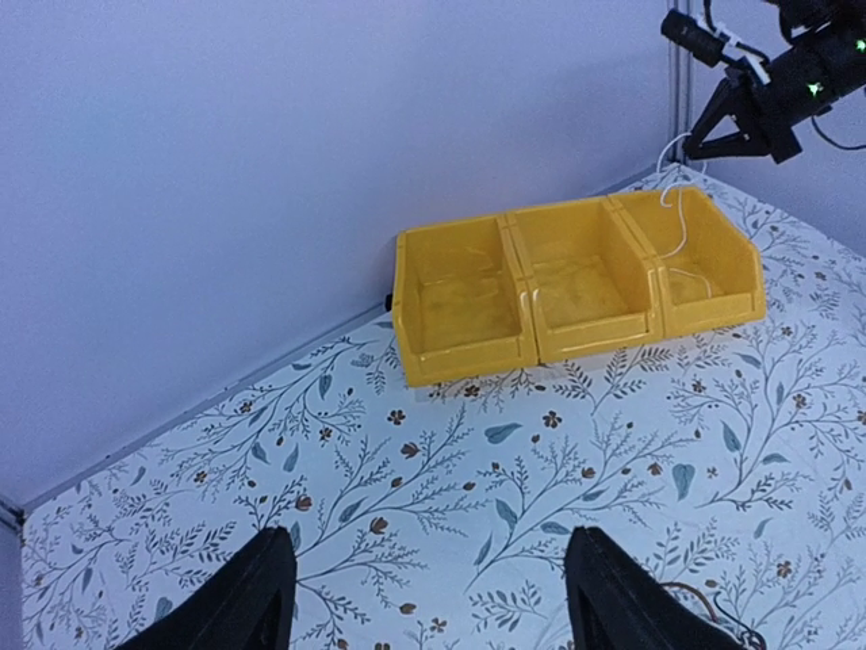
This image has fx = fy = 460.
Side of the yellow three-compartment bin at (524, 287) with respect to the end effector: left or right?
right

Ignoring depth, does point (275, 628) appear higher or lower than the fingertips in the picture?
lower

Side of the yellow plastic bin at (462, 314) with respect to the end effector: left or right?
right

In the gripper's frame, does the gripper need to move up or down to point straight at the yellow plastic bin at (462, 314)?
down

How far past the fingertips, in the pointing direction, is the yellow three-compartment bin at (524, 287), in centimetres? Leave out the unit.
30.9

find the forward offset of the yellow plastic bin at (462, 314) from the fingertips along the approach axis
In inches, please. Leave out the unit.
15.4

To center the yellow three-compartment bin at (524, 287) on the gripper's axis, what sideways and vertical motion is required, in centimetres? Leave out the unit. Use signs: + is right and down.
[8.2, 5.9]

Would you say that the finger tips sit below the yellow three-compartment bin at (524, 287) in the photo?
yes

